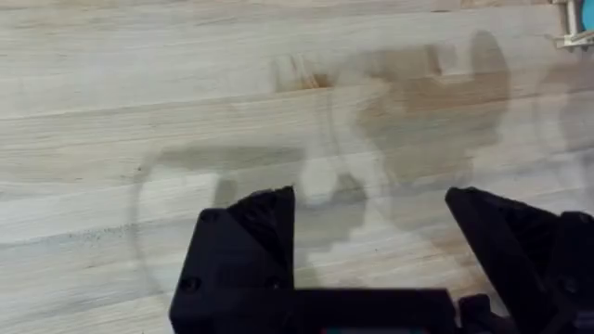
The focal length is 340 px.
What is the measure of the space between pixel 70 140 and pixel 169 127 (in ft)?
0.364

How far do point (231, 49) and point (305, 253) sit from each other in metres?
0.278

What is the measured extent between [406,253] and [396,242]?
2.2cm

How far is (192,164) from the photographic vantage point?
1.366 feet

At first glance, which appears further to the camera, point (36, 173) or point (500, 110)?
point (500, 110)

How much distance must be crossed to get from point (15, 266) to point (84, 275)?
73mm

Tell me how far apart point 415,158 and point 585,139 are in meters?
0.286

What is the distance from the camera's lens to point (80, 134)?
1.291ft

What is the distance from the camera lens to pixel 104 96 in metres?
0.398

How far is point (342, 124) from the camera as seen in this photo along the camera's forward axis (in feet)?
1.479

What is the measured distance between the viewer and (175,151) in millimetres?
413

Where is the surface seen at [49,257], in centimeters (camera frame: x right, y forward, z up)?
(-28.1, 38.8, -10.0)

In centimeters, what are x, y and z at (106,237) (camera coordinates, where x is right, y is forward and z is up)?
(-22.2, 39.9, -8.0)

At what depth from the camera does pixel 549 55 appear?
20.04 inches

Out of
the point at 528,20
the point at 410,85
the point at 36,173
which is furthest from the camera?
the point at 528,20

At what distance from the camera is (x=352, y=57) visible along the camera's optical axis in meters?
0.453

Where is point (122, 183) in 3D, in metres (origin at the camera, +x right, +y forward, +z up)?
(-0.205, 0.402, -0.015)

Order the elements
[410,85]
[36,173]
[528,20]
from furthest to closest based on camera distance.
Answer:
[528,20] → [410,85] → [36,173]

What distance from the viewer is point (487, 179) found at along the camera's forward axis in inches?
19.30

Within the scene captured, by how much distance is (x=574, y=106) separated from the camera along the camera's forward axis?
0.517 meters

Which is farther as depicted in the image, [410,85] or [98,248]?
[410,85]

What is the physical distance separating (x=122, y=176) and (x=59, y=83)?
0.126 metres

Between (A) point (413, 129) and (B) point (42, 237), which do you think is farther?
(A) point (413, 129)
